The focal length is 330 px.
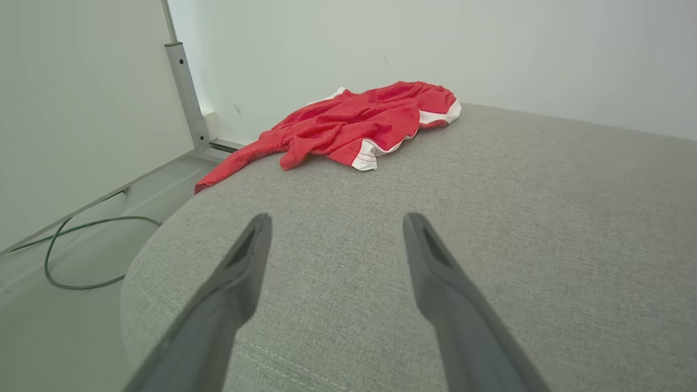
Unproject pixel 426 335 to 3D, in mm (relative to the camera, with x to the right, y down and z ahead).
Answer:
(51, 90, 206)

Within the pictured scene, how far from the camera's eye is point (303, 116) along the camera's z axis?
509 millimetres

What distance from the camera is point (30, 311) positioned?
2.121 ft

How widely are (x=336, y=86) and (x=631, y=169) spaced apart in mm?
624

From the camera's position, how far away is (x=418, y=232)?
100 mm

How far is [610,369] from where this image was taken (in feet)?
0.599

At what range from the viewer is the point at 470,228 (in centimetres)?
27.4

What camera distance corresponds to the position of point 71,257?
0.767m

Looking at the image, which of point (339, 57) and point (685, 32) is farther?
point (339, 57)

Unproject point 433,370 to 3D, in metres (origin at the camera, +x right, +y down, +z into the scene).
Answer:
(0.051, 0.104, 0.188)

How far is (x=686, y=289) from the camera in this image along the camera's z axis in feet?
0.713

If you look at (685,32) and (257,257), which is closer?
(257,257)

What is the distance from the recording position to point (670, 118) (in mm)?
572

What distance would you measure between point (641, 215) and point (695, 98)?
46.7cm

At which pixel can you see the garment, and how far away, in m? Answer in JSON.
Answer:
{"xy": [349, 125], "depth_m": 0.387}

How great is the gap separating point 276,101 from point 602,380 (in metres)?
0.886

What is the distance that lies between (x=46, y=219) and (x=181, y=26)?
62.9 centimetres

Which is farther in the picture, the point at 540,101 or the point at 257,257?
the point at 540,101
